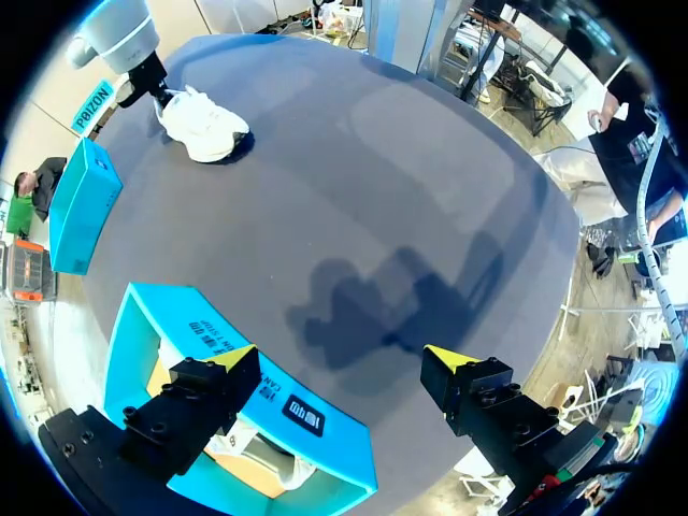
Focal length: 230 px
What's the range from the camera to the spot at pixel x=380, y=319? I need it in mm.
312 millimeters
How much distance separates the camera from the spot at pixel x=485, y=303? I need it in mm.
311 millimeters
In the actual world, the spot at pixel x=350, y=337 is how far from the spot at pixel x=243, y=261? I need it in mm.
196 millimeters
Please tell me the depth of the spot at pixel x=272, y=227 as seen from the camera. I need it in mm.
332 millimeters
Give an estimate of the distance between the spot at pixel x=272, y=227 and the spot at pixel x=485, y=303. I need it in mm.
359 millimeters
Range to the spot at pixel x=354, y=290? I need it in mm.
318 millimeters
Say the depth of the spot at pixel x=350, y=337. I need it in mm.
310 millimeters
